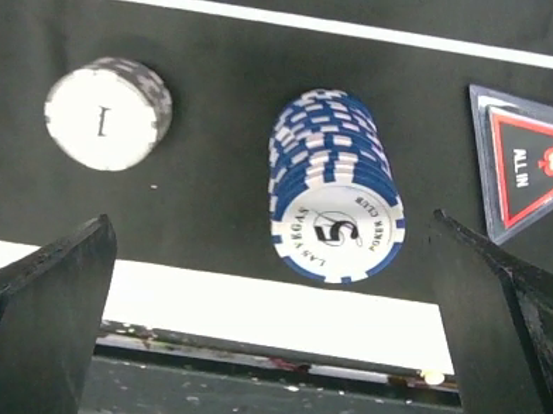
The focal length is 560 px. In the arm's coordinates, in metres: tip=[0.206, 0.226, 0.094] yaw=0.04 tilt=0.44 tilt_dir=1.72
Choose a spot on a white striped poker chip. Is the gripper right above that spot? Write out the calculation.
White striped poker chip: pixel (337, 233)
Spot straight below the gripper: (276, 193)
Gap right in the image ≈ 0.020 m
Gap up in the image ≈ -0.011 m
Image right, in the arm's axes = (cos(yaw), sin(yaw)) = (cos(0.04), sin(0.04)) = (0.999, 0.040)
Image up, in the arm's axes = (-sin(yaw), cos(yaw)) = (-0.040, 0.999)
Move = gap right × image right + gap up × image up = 0.020 × (0.999, 0.040) + (-0.011) × (-0.040, 0.999) = (0.020, -0.010) m
New position = tip + move = (0.206, 0.226) + (0.020, -0.010) = (0.226, 0.216) m
Length of the move = √(0.020² + (-0.010)²) = 0.022 m
Lined up (within 0.02 m)? 0.022 ≥ 0.02, so no
